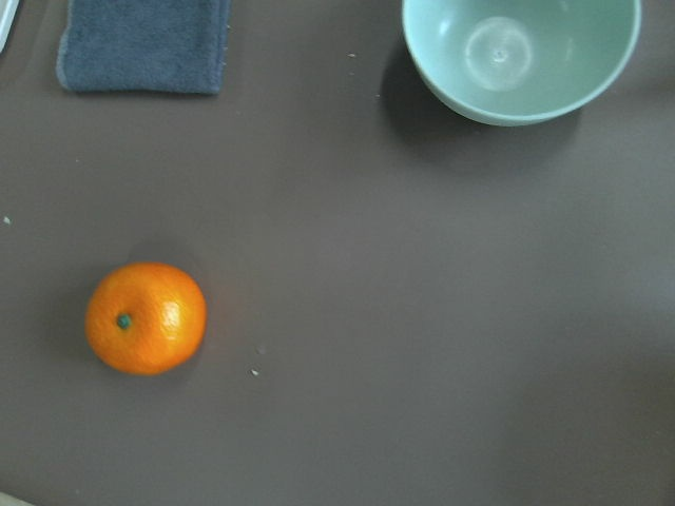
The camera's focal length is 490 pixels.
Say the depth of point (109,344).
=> 30.1 centimetres.
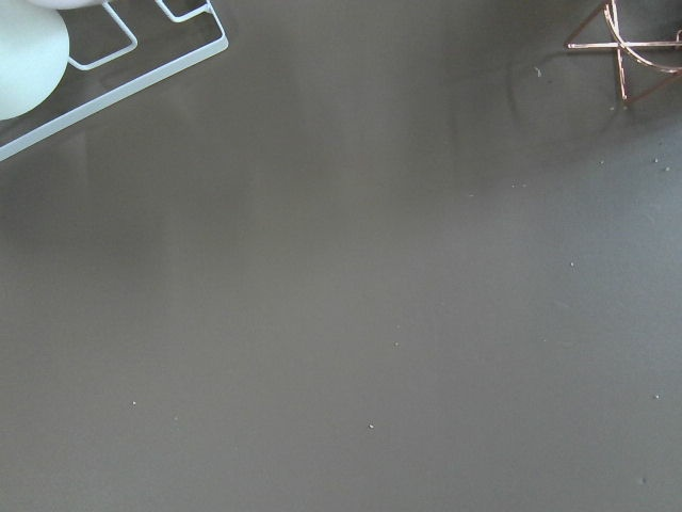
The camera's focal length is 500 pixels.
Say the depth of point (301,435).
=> 34.6 centimetres.
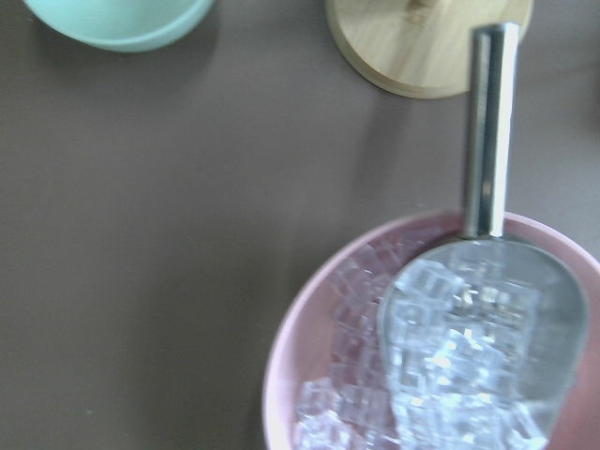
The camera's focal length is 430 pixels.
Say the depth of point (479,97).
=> 19.1 centimetres.
